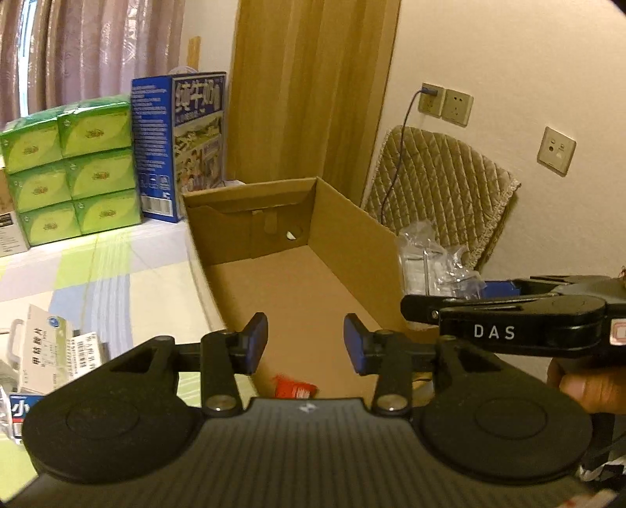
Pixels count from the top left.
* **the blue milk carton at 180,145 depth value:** 465 millimetres
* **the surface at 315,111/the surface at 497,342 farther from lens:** the surface at 315,111
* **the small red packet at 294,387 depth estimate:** 276 millimetres
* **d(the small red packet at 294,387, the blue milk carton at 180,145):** 435 millimetres
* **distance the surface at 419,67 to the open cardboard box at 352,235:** 644 millimetres
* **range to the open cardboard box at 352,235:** 397 millimetres
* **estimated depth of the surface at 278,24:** 533 millimetres
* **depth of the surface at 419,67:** 687 millimetres
